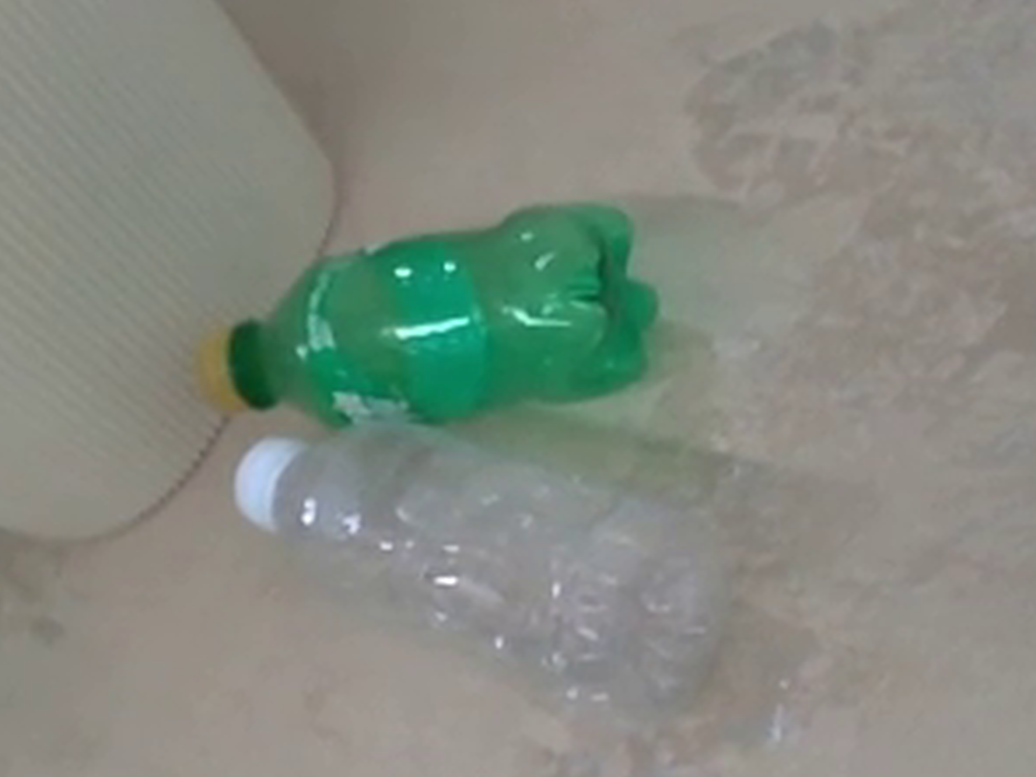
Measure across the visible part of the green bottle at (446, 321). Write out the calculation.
Physical span ≈ 15.1 cm
Opposite edges: (220, 356), (649, 290)
Apparent span = √((649 − 220)² + (356 − 290)²) = 434 px
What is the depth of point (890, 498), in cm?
38.3
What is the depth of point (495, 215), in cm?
51.8
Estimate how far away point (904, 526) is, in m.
0.376
